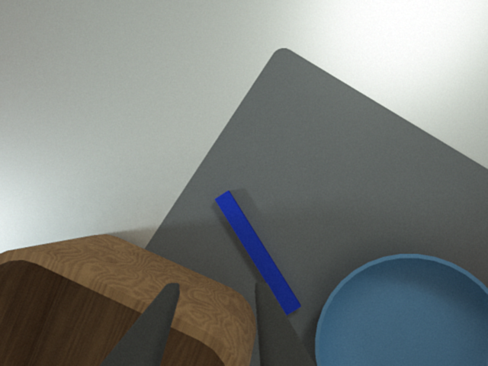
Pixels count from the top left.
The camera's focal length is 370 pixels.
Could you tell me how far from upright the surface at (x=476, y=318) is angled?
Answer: roughly 51°
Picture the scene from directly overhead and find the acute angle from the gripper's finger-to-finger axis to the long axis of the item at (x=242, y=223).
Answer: roughly 58°
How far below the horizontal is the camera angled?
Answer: roughly 83°
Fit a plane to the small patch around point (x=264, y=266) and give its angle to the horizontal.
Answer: roughly 0°
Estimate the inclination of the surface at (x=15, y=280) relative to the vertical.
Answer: roughly 0°
